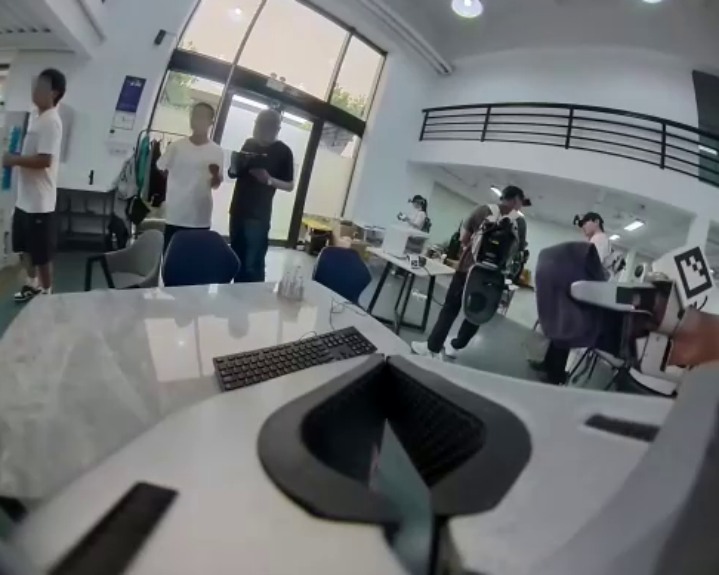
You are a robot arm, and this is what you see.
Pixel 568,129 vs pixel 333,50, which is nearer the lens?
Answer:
pixel 568,129
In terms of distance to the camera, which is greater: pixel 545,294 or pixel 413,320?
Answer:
pixel 413,320
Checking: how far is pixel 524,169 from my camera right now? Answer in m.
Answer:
2.81m
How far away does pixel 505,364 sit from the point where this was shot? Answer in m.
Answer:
2.09m
